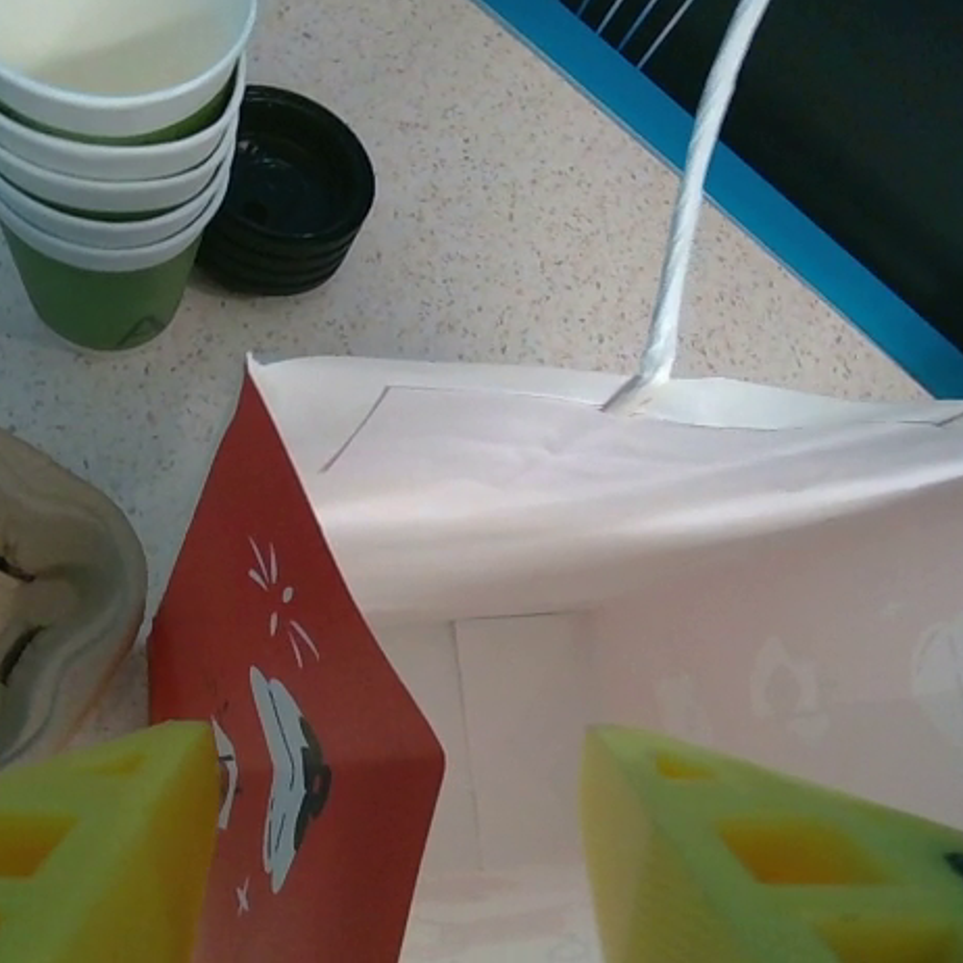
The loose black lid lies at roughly 15 inches from the camera.
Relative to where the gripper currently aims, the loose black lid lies 2 inches to the left and 1 inch up.
